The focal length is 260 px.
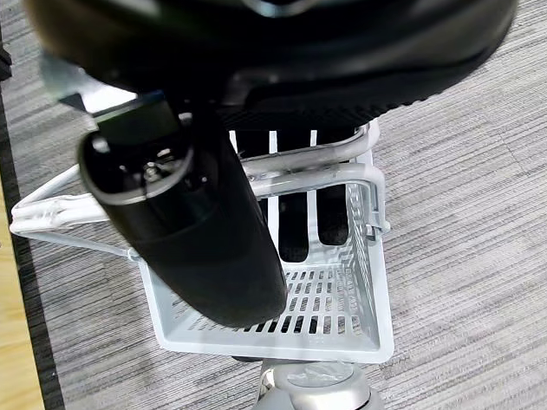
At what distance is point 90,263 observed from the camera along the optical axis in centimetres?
61.3

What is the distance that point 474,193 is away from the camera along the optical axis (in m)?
0.58

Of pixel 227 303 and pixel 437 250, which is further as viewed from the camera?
pixel 437 250

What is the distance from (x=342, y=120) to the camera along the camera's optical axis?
0.257 feet

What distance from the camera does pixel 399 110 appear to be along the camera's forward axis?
635mm

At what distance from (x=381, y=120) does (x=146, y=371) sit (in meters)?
0.78

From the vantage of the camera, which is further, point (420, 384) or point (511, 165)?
point (511, 165)

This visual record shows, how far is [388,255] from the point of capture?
562 millimetres

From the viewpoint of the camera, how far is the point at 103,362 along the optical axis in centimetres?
56.1

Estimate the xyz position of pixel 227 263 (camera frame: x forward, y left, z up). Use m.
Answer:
(0.062, 0.011, -0.014)

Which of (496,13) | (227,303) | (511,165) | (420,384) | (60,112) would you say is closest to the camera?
(496,13)

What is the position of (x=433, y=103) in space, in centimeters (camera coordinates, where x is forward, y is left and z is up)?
(63.1, -38.3, 24.3)

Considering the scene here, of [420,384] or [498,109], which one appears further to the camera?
[498,109]

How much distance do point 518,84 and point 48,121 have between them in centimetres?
119.8

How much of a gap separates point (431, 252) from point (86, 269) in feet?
2.57

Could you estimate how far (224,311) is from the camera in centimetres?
7.5

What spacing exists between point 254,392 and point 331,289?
1.186 ft

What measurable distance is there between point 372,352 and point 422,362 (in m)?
0.37

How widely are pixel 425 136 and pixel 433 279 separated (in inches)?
12.81

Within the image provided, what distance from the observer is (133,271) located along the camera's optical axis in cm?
60.4

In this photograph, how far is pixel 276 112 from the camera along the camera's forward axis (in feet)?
0.22

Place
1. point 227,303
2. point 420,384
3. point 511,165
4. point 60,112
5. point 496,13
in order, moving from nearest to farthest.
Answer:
1. point 496,13
2. point 227,303
3. point 420,384
4. point 511,165
5. point 60,112

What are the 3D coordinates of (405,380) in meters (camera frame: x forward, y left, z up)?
(0.506, -0.262, -0.348)
